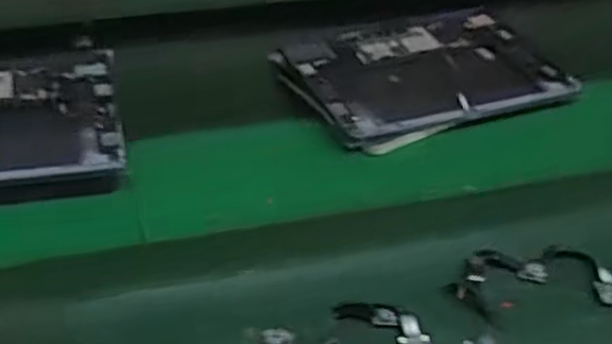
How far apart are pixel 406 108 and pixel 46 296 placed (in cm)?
36.9

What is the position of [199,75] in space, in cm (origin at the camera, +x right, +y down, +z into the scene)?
(-13.8, -12.2, 93.0)

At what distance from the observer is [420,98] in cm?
70.8

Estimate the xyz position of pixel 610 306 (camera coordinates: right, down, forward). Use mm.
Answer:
(216, 98, 543)

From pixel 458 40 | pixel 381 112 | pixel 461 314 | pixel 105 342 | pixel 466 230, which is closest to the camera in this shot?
pixel 105 342

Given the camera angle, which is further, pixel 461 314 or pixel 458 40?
pixel 458 40

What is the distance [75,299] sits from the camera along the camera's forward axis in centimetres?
49.0

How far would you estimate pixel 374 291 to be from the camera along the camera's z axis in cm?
52.2

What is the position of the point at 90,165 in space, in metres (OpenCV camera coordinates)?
(-0.170, -0.006, 0.561)

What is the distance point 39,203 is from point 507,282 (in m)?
0.36

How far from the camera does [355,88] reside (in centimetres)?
70.3

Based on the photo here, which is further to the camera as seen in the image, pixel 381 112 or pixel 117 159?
pixel 381 112

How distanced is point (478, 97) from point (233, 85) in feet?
1.06

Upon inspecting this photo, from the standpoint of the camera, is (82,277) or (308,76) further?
(308,76)

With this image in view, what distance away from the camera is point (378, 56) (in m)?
0.74

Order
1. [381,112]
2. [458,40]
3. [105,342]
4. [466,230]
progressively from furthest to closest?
[458,40], [381,112], [466,230], [105,342]

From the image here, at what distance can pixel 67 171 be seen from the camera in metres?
0.55

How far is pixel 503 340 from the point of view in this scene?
511 millimetres

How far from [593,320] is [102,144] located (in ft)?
1.28

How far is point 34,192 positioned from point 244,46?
1.357 ft

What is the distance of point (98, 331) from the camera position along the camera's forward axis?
0.48m

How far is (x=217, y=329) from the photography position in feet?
1.59

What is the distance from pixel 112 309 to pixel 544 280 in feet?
1.04
